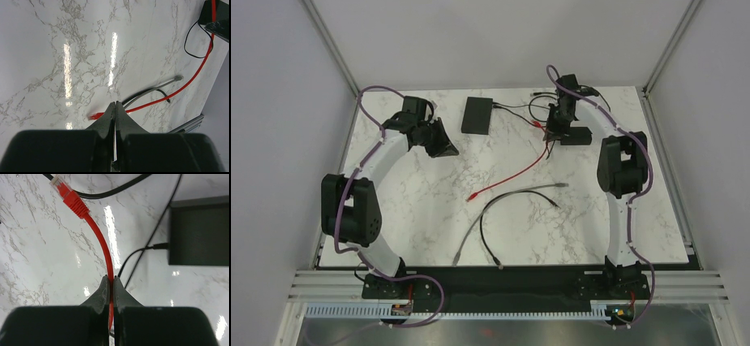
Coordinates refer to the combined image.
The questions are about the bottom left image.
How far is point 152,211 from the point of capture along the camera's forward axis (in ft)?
0.51

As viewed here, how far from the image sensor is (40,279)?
27.8 cm

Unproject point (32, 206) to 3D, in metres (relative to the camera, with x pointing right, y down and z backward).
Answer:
(-0.116, -0.077, -0.197)

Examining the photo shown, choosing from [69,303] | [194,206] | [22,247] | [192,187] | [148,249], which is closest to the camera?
[194,206]

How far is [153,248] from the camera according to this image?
176mm

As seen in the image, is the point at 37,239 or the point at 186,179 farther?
the point at 37,239

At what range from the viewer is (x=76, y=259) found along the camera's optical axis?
8.79 inches

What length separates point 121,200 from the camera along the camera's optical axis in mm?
159

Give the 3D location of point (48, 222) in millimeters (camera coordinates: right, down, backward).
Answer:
(-96, -55, -203)

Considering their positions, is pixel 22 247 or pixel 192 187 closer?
pixel 192 187

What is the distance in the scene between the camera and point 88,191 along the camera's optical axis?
6.47 inches

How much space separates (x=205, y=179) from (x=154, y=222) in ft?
0.19

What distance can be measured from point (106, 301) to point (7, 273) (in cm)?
31.4

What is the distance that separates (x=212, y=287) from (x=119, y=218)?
0.15 metres

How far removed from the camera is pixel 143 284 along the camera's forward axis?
211 mm

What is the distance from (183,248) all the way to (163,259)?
0.168 feet

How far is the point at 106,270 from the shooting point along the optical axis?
0.22 m

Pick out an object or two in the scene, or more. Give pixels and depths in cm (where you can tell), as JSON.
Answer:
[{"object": "thin black cord", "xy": [137, 263]}, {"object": "black box", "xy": [198, 231], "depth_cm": 12.0}, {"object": "red cable", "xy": [101, 240]}]
